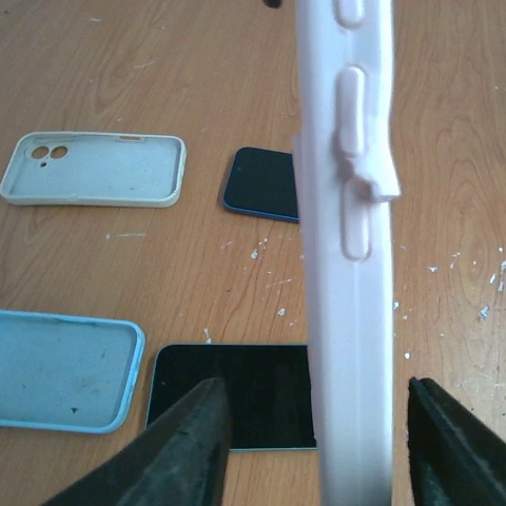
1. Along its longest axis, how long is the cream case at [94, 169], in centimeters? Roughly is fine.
16 centimeters or so.
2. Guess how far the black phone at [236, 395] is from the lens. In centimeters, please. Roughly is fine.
Looks like 28 centimeters.
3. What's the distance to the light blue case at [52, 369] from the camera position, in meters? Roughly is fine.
Approximately 0.29 meters.
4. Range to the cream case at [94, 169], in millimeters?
372 millimeters or so.
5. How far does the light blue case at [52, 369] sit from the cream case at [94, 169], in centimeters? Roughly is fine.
~18 centimeters
